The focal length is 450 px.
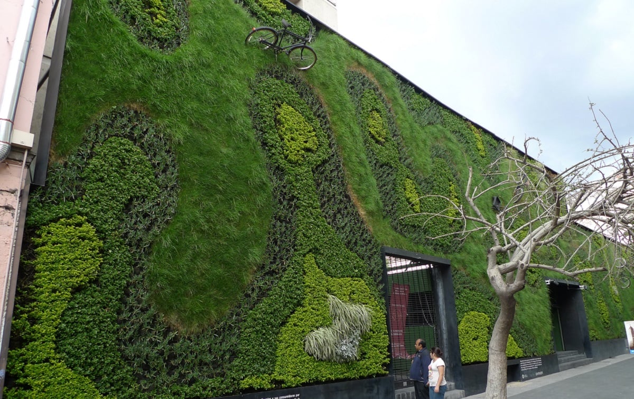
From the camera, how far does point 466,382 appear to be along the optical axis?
11.4m

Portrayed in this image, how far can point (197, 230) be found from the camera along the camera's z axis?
698 cm

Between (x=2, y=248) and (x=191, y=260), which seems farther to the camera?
(x=191, y=260)

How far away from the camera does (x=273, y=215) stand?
8.20 m

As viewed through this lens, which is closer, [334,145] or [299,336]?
[299,336]

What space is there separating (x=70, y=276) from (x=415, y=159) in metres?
9.17

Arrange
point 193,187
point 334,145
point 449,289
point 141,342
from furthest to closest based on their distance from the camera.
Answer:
1. point 449,289
2. point 334,145
3. point 193,187
4. point 141,342

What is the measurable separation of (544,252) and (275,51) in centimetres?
1335

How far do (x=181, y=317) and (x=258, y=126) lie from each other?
378 centimetres

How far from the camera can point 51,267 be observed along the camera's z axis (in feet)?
17.7

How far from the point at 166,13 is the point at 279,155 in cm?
314

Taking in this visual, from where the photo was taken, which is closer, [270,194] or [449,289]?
[270,194]

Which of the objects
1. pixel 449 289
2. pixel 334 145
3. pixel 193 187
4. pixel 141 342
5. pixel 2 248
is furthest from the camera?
pixel 449 289

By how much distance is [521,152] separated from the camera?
62.6 feet

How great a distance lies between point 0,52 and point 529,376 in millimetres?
15303

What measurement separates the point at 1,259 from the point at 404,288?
8.49m

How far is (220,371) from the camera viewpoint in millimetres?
6629

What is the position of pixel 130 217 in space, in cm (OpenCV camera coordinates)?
(-261, 26, 632)

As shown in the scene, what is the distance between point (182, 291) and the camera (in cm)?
655

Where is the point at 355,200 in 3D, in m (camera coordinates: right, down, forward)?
(0.85, 0.01, 10.01)

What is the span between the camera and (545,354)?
15086 millimetres

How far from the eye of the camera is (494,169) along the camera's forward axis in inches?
640

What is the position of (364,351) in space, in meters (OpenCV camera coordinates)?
(0.92, 2.96, 8.84)
